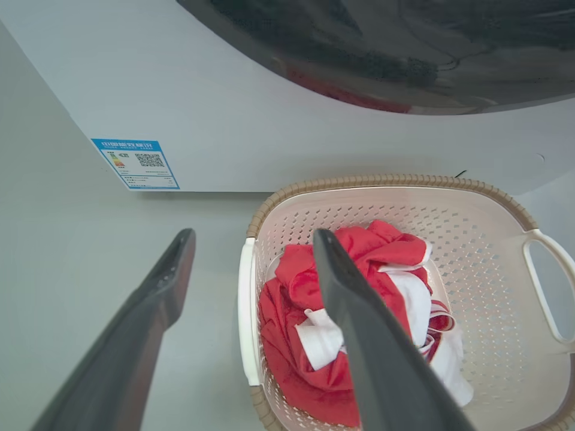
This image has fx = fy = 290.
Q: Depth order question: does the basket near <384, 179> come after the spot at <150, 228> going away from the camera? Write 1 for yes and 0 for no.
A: 0
